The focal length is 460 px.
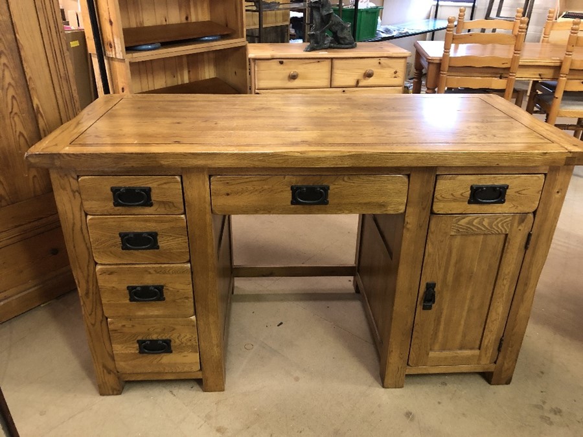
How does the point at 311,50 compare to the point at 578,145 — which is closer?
the point at 578,145

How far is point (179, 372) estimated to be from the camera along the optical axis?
1596 mm

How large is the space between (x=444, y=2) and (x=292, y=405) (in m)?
6.22

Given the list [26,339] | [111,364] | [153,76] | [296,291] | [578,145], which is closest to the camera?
[578,145]

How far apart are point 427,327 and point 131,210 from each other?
1031 millimetres

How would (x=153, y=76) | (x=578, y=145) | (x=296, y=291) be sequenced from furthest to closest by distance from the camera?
(x=153, y=76) > (x=296, y=291) > (x=578, y=145)

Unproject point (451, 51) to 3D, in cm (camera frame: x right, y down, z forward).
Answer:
(122, -127, 347)

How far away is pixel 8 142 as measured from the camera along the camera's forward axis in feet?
5.68

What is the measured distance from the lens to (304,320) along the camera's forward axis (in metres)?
2.00

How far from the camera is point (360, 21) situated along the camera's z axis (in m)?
4.30

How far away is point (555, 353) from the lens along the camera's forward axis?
71.8 inches

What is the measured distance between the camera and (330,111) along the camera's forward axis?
1.64 metres

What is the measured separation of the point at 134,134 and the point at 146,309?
555 mm

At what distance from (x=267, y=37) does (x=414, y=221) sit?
3030 mm

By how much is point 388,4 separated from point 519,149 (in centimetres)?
508

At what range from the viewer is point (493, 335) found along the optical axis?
5.18 feet

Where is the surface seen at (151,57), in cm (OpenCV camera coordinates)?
(-71, -81, 230)

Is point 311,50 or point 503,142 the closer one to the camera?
point 503,142

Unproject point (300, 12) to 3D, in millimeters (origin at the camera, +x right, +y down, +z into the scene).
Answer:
(86, -2020, 4473)

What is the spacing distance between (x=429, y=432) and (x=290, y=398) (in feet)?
1.56

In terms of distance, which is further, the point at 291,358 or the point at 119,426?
the point at 291,358

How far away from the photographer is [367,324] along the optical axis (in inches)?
77.9

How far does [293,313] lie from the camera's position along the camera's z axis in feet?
6.70
